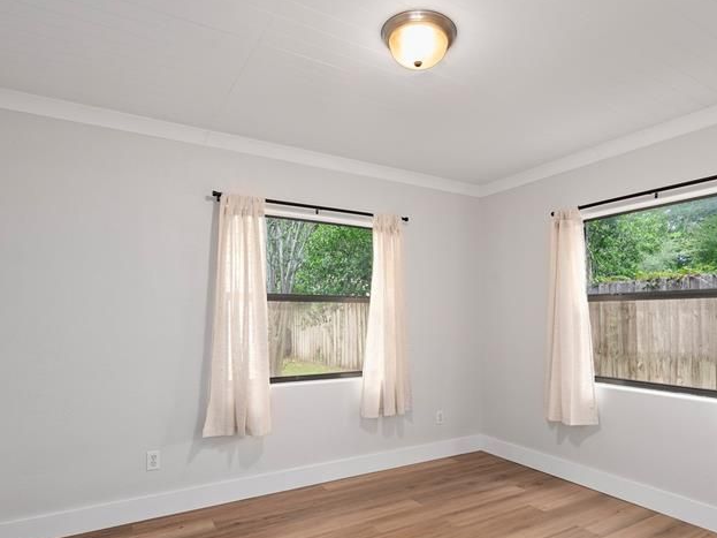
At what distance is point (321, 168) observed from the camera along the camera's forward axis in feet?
13.0

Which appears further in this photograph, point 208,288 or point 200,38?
point 208,288

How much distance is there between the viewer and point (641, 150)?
10.9 ft

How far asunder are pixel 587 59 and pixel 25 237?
319 centimetres

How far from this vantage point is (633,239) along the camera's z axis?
3.44 meters

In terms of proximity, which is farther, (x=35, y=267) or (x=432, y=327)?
(x=432, y=327)

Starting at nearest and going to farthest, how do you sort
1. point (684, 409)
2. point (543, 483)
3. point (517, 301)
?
point (684, 409)
point (543, 483)
point (517, 301)

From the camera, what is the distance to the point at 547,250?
394 centimetres

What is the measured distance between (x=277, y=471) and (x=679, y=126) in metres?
3.62

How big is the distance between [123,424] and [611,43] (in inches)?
135

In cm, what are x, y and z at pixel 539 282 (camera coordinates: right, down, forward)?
(153, 13, 400)

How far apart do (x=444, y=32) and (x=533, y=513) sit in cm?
283

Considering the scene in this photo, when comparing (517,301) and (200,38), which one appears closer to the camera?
(200,38)

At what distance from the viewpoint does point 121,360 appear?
3.15 meters

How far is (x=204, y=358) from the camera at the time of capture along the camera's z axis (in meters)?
3.39

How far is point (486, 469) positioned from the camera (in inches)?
153

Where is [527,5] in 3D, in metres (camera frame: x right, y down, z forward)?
(0.70, -1.06, 2.04)

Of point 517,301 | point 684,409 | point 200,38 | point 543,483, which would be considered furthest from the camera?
point 517,301

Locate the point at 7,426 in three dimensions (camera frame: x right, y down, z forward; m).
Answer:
(-1.95, 0.89, 2.83)

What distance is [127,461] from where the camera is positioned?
309 centimetres

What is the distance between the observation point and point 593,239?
147 inches

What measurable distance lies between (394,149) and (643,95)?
170 centimetres

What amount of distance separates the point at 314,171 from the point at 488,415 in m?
2.70
